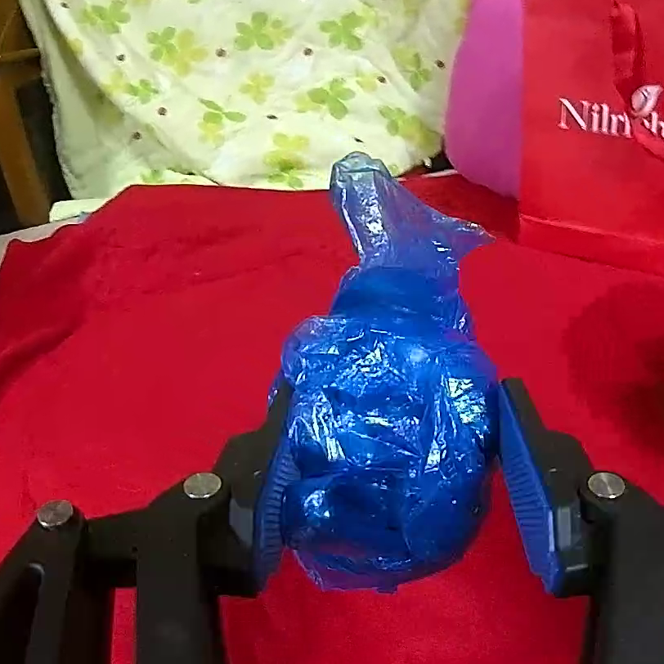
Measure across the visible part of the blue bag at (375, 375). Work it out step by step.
True size ≈ 4.9 cm
Endpoints: (280, 364), (498, 390)
Size in the image = √((498 − 280)² + (390 − 364)²) = 220 px
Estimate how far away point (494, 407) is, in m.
0.108
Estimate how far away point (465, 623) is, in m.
0.251
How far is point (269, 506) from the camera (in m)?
0.078
